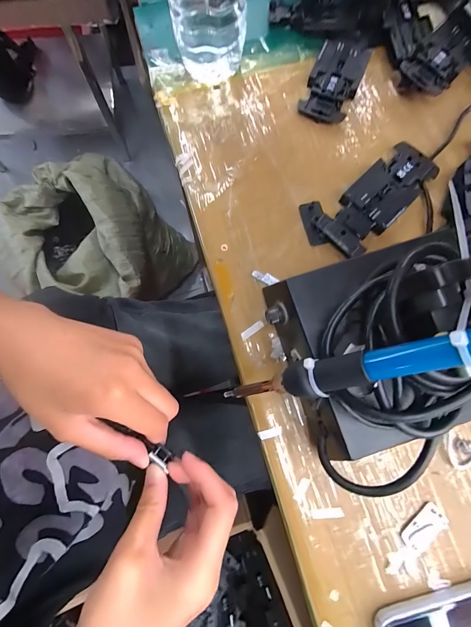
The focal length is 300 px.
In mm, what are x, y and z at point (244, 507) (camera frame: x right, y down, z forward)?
(18, 382, 584)

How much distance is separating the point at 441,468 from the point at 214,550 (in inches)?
7.05

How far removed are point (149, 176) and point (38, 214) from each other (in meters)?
0.502

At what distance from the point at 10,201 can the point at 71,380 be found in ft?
2.609

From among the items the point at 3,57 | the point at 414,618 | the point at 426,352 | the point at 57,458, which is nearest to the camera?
the point at 426,352

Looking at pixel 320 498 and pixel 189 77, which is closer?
pixel 320 498

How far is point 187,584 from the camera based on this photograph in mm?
157

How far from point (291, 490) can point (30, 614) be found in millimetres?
231

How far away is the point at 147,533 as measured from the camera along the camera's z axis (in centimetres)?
17.3

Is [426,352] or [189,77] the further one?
[189,77]

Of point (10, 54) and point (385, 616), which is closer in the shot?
point (385, 616)

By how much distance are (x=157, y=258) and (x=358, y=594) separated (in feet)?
2.660

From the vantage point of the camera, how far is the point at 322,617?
0.208 m

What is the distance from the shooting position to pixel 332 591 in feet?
0.690

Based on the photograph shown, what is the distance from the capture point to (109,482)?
1.032 feet

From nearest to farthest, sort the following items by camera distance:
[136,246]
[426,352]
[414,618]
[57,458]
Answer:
[426,352] < [414,618] < [57,458] < [136,246]

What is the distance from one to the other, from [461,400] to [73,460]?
0.331m

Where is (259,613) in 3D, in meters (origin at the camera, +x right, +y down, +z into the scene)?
(0.050, 0.615, 0.609)

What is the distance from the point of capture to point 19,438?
26.0 cm

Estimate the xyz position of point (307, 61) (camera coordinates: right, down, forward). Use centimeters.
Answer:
(7.2, -25.4, 30.0)

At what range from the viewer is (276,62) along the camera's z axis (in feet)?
0.998

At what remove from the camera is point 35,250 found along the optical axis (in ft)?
2.154

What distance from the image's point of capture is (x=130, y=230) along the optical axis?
27.73 inches
